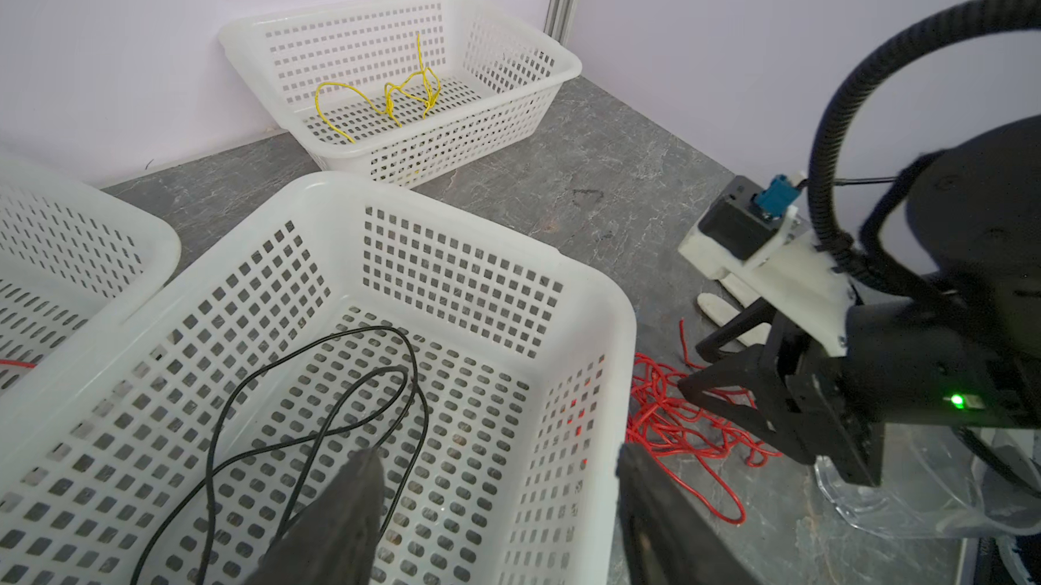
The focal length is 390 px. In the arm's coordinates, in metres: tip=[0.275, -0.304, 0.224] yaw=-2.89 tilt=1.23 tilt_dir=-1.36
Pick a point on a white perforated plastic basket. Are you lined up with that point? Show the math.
White perforated plastic basket: at (47, 257)
Where the gripper would land if it went straight down: (446, 580)
Error right in the image ≈ -0.326 m
Error up in the image ≈ 0.180 m
Image right, in the arm's axes = (cos(yaw), sin(yaw)) = (cos(-2.89), sin(-2.89)) = (-0.969, -0.249)
Image up, in the arm's axes = (-sin(yaw), cos(yaw)) = (0.249, -0.969)
Move = error right × image right + error up × image up = -0.326 × (-0.969, -0.249) + 0.180 × (0.249, -0.969) = (0.361, -0.093) m
Target = tip + move = (0.275, -0.304) + (0.361, -0.093) = (0.636, -0.397) m
Length of the move = √(0.361² + (-0.093)²) = 0.373 m
Lined up (within 0.02 m)? 0.373 ≥ 0.02, so no
